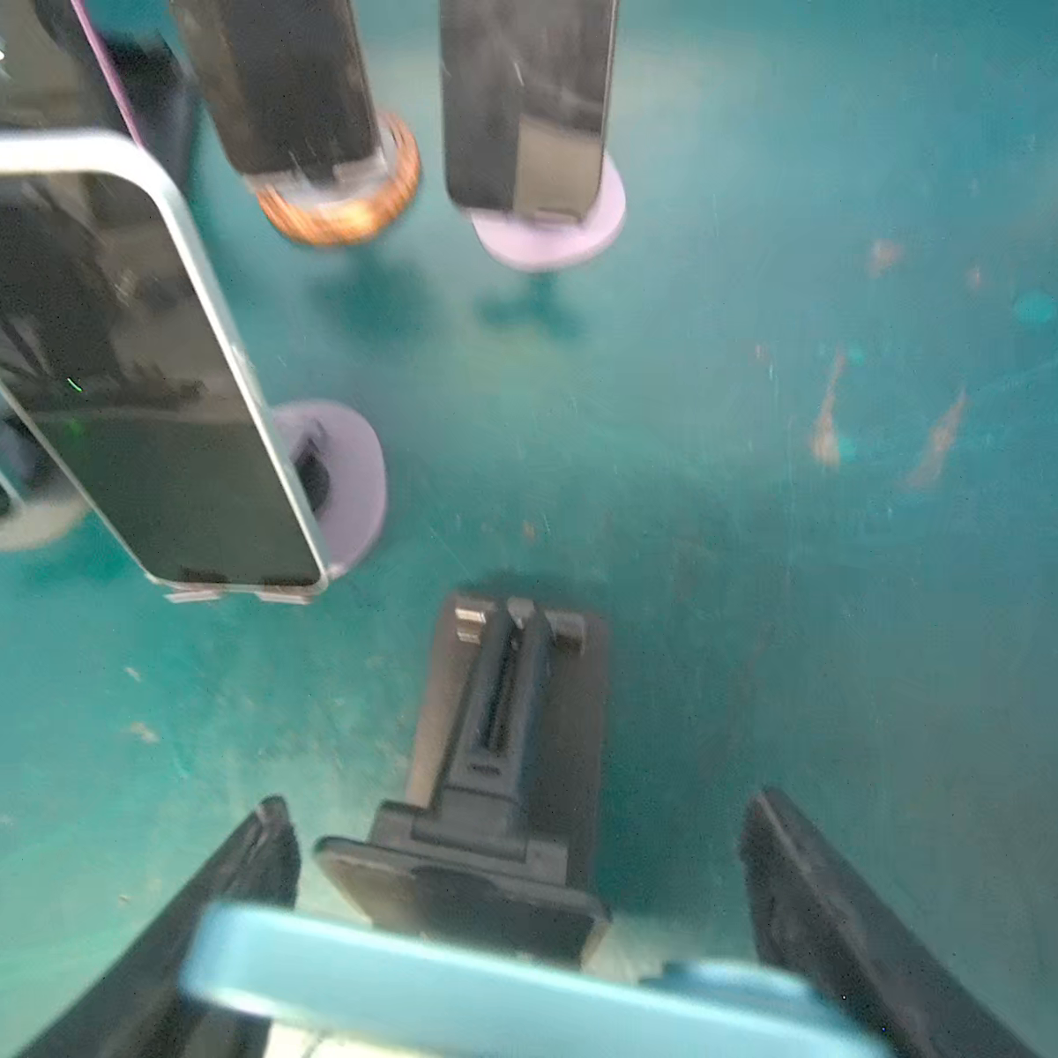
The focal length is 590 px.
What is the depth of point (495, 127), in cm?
25.4
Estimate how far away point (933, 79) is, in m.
0.328
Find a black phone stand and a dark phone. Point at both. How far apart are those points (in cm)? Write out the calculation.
Black phone stand: pixel (474, 861), depth: about 13.5 cm
Dark phone: pixel (527, 53), depth: about 23.8 cm
Offset in the image plane: about 24.2 cm
Depth offset = 23.8 - 13.5 = 10.3 cm
Total distance = sqrt(offset in the image plane^2 + depth offset^2) = sqrt(24.2^2 + 10.3^2) = 26.3 cm
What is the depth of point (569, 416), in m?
0.274
